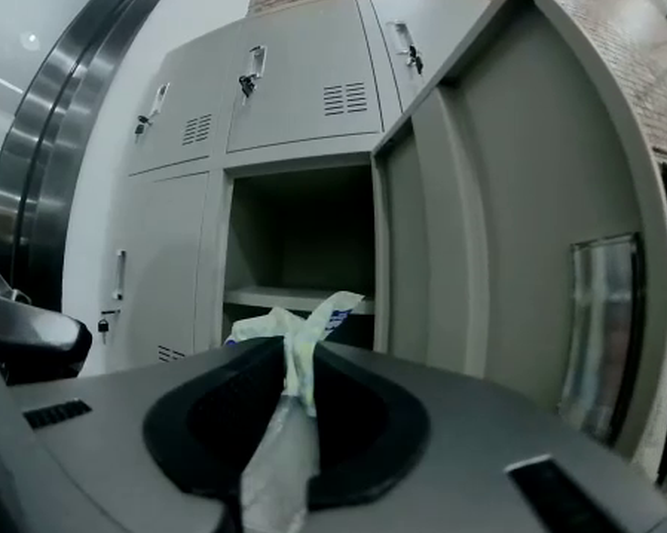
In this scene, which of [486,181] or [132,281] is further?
[132,281]

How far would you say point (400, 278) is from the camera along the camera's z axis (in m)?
0.265

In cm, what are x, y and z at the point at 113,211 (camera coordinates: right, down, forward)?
(-51.3, -11.1, 36.5)

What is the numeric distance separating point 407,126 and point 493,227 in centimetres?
14.2

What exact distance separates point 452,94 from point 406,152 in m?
0.084

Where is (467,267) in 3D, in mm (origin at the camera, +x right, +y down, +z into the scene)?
(94, 3, 150)

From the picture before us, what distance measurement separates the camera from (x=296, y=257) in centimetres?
69.6

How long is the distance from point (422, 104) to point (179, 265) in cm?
41.2

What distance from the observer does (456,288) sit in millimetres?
160

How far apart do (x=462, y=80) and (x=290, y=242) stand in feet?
2.033

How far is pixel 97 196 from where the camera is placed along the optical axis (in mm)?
334

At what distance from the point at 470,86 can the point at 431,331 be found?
7.88 inches

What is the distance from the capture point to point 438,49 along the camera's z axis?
0.884 ft

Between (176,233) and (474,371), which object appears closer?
(474,371)

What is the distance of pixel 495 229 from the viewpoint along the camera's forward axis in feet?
0.460

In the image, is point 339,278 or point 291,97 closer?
point 291,97

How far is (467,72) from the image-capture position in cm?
12.7

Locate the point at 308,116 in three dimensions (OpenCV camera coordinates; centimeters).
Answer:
(-3.4, -23.6, 30.2)

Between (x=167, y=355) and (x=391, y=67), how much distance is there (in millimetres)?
631

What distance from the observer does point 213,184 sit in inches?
12.72

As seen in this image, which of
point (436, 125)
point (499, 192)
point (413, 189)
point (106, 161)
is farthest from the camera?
point (106, 161)

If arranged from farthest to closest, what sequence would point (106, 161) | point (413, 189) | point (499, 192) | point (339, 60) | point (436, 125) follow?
point (106, 161) → point (339, 60) → point (413, 189) → point (436, 125) → point (499, 192)

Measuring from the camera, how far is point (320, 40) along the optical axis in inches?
11.85
